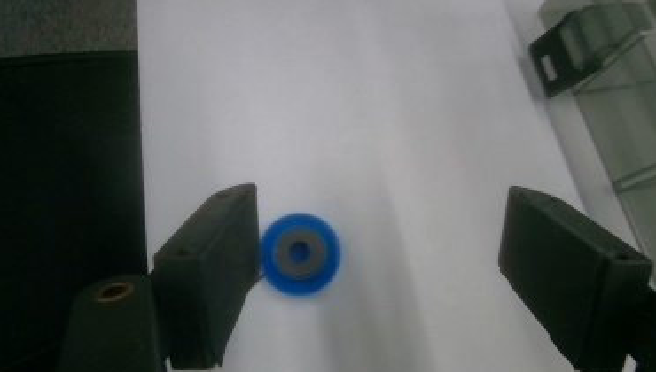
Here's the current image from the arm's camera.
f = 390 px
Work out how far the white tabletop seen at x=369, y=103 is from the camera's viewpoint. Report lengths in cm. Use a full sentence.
The white tabletop seen at x=369, y=103 lies at roughly 16.6 cm from the camera.
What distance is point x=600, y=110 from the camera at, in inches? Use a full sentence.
From where the picture was taken, point x=600, y=110 is about 6.1 in away.
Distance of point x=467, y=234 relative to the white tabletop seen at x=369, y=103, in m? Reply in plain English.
Straight-line distance, the white tabletop seen at x=369, y=103 to point x=467, y=234: 0.068 m.
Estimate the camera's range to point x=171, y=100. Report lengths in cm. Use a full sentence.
Seen from the camera, point x=171, y=100 lies at a depth of 16.1 cm.
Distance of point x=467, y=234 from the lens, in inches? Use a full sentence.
Point x=467, y=234 appears at a camera distance of 5.9 in.
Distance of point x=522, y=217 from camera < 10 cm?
yes
